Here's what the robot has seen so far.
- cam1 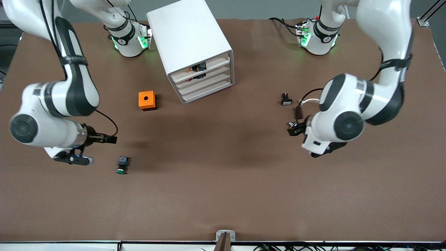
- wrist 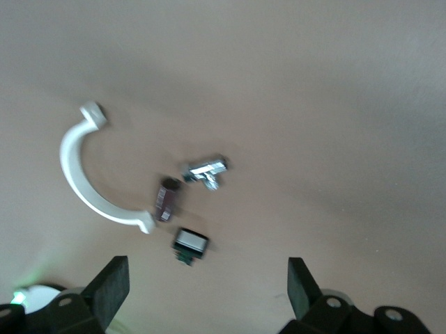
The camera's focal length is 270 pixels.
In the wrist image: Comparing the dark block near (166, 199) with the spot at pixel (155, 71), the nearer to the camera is the spot at pixel (155, 71).
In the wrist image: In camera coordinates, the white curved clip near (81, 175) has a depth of sixteen inches.
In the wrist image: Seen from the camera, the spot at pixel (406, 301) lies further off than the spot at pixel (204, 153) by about two inches.
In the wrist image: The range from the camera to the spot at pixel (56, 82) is fourteen inches.
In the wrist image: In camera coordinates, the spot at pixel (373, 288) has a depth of sixteen inches.
